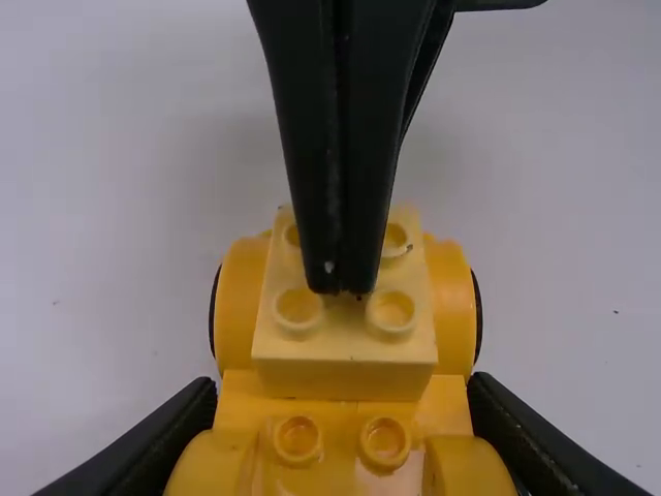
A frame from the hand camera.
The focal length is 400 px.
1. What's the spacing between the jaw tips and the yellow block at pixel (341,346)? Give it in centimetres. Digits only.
2.9
